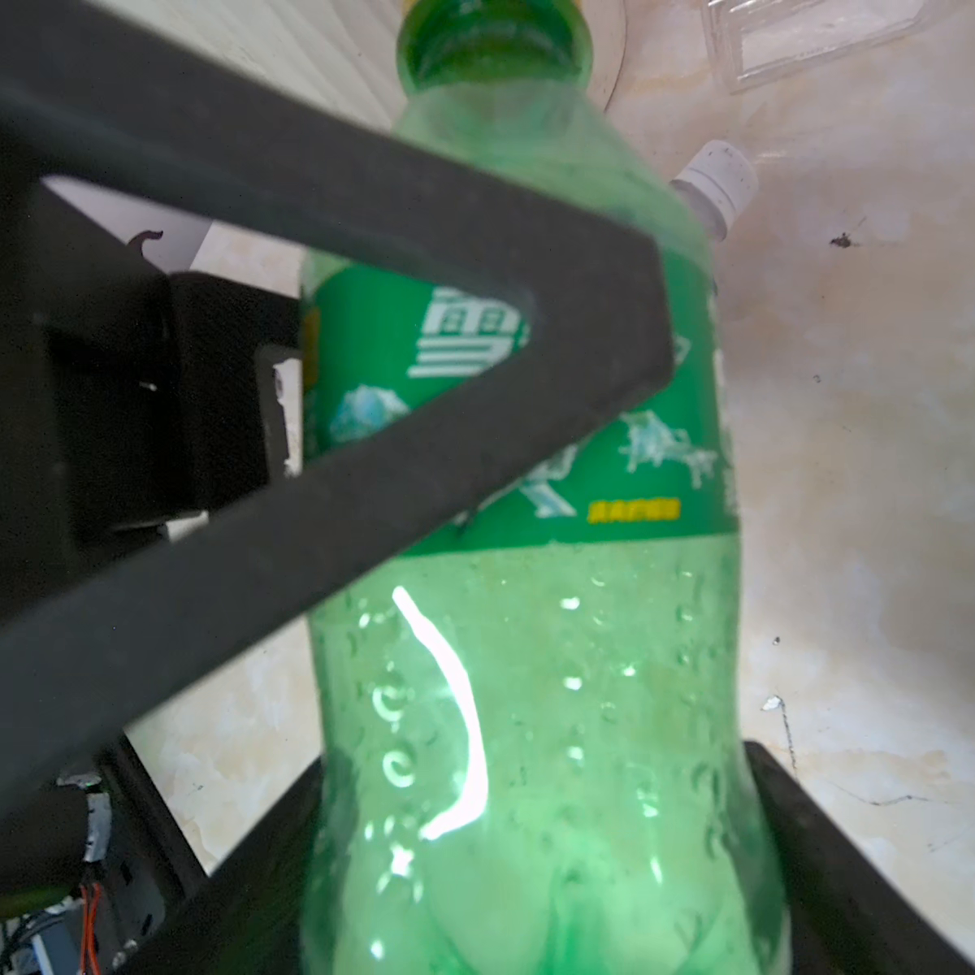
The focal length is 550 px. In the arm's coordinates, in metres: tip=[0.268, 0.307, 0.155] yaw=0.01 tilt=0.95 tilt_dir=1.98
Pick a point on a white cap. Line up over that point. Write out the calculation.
White cap: at (718, 174)
Going straight down, the gripper lands at: (530, 774)
Offset right in the image ~ 0.040 m
Offset up in the image ~ 0.194 m
Image right, in the arm's axes = (cos(yaw), sin(yaw)) = (cos(0.01), sin(0.01)) = (1.000, 0.010)
Image up, in the arm's axes = (-sin(yaw), cos(yaw)) = (-0.010, 1.000)
Move = offset right * image right + offset up * image up = 0.040 * (1.000, 0.010) + 0.194 * (-0.010, 1.000) = (0.038, 0.194) m
New position = tip + move = (0.268, 0.307) + (0.038, 0.194) = (0.306, 0.501) m
Distance to move = sqrt(0.038**2 + 0.194**2) = 0.198 m
Lined up already (within 0.02 m)? 0.198 >= 0.02, so no
